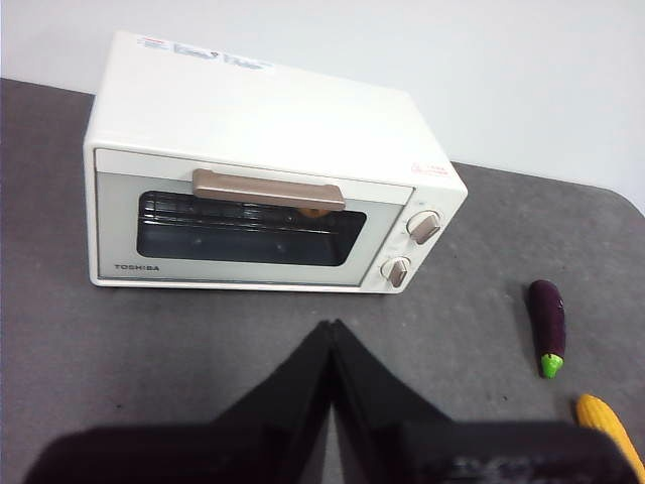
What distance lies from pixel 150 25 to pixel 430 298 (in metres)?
0.567

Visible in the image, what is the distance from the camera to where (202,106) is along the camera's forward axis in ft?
1.402

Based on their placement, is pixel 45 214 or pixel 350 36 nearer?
pixel 45 214

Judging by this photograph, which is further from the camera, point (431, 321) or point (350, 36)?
point (350, 36)

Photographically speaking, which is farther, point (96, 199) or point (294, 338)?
point (294, 338)

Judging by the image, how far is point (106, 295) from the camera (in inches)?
19.24

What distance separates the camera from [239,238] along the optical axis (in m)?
0.478

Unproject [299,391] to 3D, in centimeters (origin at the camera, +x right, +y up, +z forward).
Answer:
(-0.6, -2.9, 8.9)

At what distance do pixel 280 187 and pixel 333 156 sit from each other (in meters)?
0.066

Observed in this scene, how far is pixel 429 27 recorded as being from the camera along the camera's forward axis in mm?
745

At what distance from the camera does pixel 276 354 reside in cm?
50.3

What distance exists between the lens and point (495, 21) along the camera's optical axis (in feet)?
2.479

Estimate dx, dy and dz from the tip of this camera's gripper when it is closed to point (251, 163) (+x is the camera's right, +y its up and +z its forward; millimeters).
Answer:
(-68, 97, 268)

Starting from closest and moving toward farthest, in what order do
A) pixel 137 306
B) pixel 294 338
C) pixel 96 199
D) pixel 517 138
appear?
pixel 96 199 < pixel 137 306 < pixel 294 338 < pixel 517 138

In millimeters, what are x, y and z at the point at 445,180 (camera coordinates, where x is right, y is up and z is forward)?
(118, 63, 467)

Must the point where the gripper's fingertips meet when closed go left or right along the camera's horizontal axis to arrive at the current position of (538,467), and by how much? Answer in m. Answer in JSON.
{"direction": "right", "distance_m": 0.022}

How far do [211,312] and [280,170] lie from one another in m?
0.202

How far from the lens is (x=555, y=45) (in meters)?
0.804

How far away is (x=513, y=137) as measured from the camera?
3.087 ft

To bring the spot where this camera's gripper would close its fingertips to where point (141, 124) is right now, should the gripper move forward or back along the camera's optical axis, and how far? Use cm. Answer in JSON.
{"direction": "forward", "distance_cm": 25.7}

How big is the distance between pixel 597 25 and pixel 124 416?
36.07 inches

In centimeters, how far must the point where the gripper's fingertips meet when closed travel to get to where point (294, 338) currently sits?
41.3

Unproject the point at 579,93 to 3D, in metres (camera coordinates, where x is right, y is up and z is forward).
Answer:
(0.482, 0.288, 0.887)

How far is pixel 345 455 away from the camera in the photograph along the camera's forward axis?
107mm

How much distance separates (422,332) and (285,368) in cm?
52.0

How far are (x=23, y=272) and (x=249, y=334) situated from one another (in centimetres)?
24.1

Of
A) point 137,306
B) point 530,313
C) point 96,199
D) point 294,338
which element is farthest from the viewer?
point 530,313
